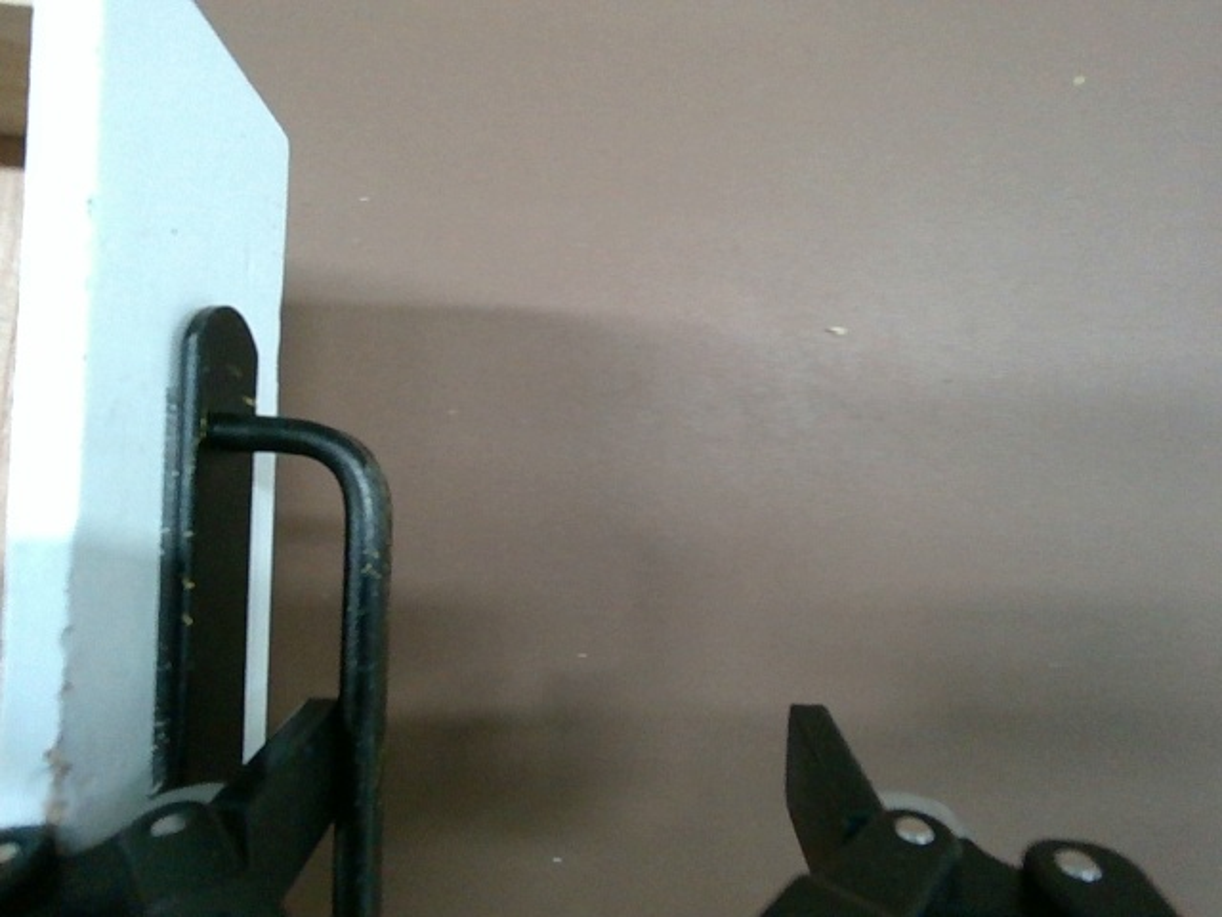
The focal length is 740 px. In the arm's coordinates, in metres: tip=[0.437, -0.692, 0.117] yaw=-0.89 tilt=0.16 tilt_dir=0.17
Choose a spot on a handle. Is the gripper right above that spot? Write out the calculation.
Handle: at (359, 612)
Spot straight below the gripper: (565, 643)
Offset right in the picture ≈ -0.039 m
Offset up in the picture ≈ 0.034 m
Picture right, in the arm's axes = (cos(yaw), sin(yaw)) = (cos(-0.89), sin(-0.89)) = (0.629, -0.777)
Picture up, in the arm's axes = (-sin(yaw), cos(yaw)) = (0.777, 0.629)
Move = offset right · picture right + offset up · picture up = -0.039 · (0.629, -0.777) + 0.034 · (0.777, 0.629) = (0.002, 0.052) m
Target = tip + move = (0.437, -0.692) + (0.002, 0.052) = (0.439, -0.640) m
Length of the move = √(0.002² + 0.052²) = 0.052 m
Lined up (within 0.02 m)? 0.052 ≥ 0.02, so no
